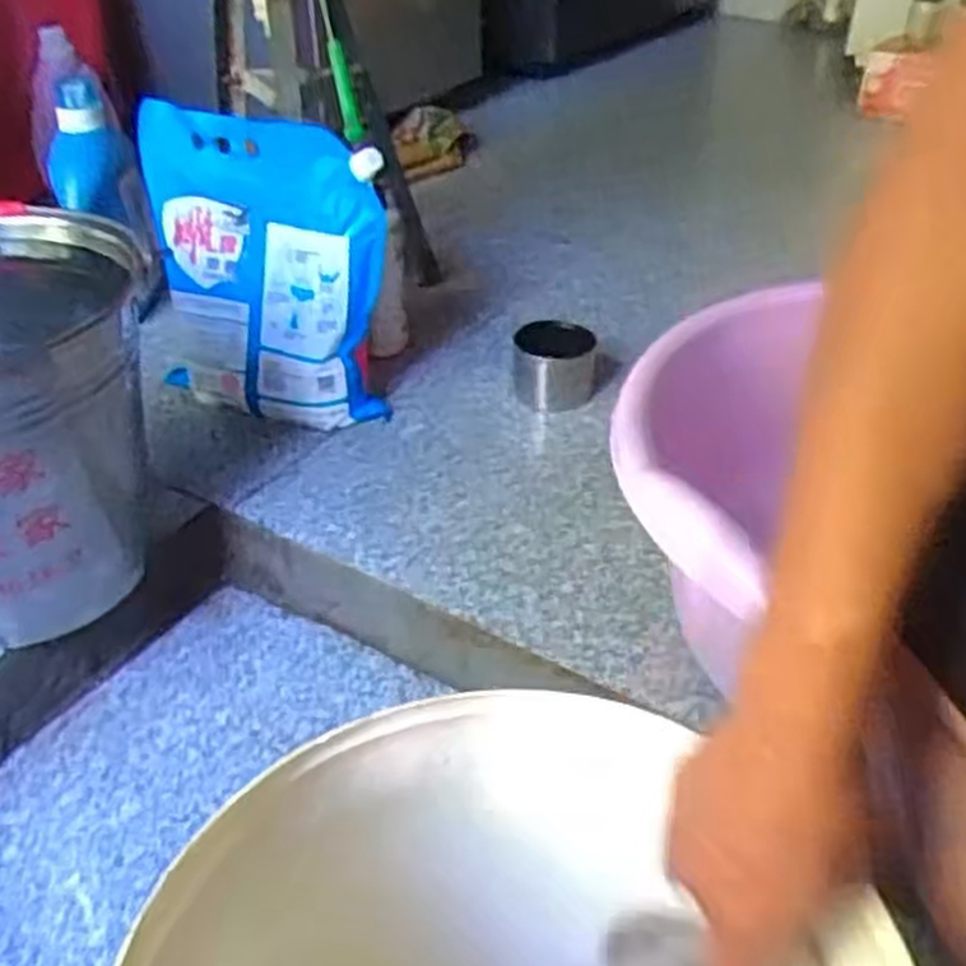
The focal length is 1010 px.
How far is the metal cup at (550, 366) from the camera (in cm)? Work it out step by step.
Edges: (555, 319), (555, 413)
Physical span ≈ 10.8 cm
Span in the image = 413 - 319 = 94 px
Depth = focal length · physical span / span in the image = 1010 · 10.8 / 94 = 116.0 cm
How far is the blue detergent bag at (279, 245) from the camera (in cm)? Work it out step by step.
Edges: (267, 119), (269, 419)
Physical span ≈ 31.7 cm
Span in the image = √((269 - 267)² + (419 - 119)²) = 300 px
Depth = focal length · physical span / span in the image = 1010 · 31.7 / 300 = 106.7 cm
